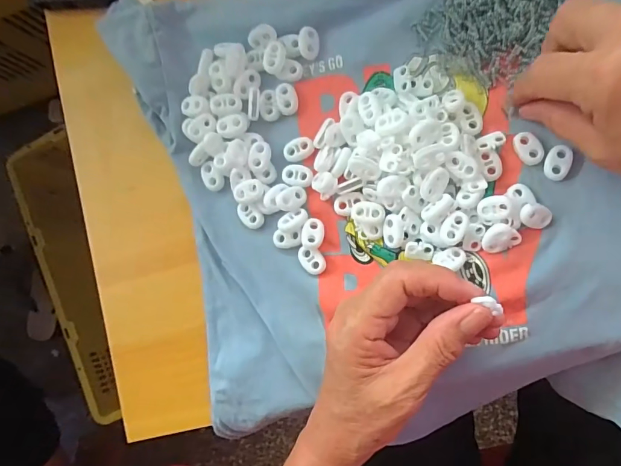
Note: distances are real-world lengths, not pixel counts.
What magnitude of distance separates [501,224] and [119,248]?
279mm

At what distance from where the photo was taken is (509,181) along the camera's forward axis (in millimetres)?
260

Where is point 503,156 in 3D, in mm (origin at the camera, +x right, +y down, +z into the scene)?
(129, -51, 262)

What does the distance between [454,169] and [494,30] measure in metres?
0.097

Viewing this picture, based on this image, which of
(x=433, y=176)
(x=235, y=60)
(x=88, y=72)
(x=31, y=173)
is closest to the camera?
(x=433, y=176)

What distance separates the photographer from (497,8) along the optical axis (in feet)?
0.868

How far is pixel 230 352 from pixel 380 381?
13.3 centimetres

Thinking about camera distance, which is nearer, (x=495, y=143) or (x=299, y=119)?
(x=495, y=143)

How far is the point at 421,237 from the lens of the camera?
26.7 cm

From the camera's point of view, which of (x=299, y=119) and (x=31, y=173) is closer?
(x=299, y=119)

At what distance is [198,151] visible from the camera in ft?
1.033

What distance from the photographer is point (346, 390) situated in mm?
216

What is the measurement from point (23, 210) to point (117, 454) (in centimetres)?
54.9

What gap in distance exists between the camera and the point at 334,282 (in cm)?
28.6

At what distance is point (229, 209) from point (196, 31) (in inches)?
5.37

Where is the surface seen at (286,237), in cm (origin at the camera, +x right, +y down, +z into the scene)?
(-1.5, 0.4, 29.6)

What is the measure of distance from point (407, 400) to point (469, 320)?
53 mm

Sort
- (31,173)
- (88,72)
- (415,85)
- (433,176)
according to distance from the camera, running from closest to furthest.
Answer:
(433,176) → (415,85) → (88,72) → (31,173)

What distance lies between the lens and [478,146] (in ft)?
0.862

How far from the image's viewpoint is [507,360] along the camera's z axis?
0.249 meters

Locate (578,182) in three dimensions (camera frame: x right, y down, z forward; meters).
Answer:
(0.172, -0.032, 0.246)

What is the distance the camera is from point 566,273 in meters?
0.244
